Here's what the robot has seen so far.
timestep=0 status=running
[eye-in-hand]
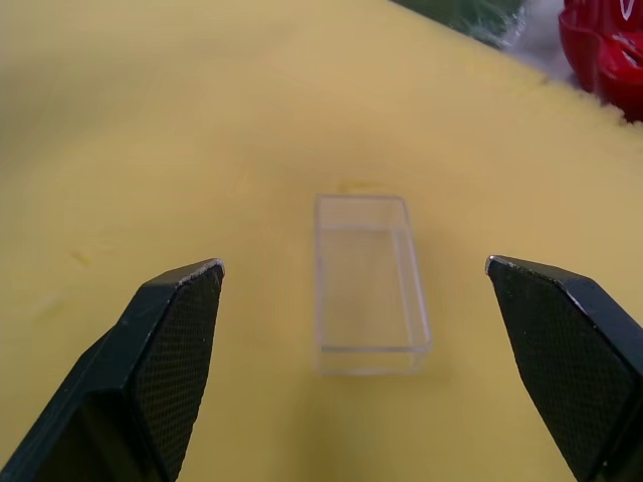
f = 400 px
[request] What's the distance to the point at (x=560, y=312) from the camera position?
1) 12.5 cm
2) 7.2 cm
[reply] 2) 7.2 cm
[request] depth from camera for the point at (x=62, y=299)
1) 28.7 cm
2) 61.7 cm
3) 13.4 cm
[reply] 3) 13.4 cm
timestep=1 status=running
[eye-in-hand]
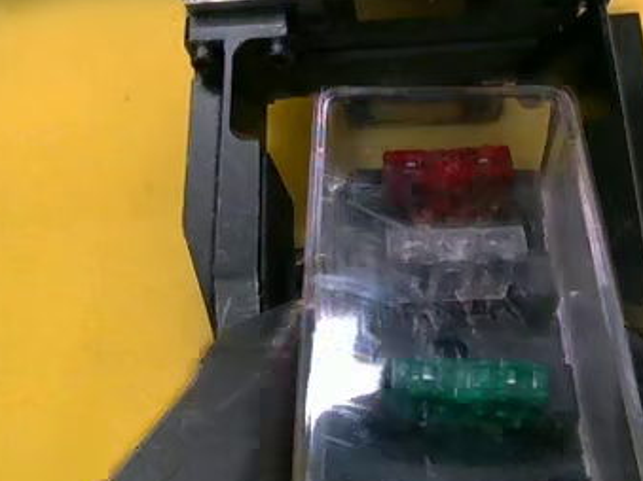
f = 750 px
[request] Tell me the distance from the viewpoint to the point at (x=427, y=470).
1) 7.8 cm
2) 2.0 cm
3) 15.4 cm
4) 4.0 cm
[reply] 1) 7.8 cm
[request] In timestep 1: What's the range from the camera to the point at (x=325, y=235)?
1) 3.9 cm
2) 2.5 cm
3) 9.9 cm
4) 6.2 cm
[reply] 3) 9.9 cm
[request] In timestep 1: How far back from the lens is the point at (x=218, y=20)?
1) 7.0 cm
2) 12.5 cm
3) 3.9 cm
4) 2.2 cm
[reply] 2) 12.5 cm
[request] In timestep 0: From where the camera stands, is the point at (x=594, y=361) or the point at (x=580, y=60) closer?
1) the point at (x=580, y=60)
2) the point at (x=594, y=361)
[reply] 2) the point at (x=594, y=361)
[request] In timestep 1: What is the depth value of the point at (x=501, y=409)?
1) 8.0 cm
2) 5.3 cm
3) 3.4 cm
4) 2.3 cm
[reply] 1) 8.0 cm
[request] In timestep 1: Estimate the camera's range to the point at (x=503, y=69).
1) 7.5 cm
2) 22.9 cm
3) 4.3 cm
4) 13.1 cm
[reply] 4) 13.1 cm
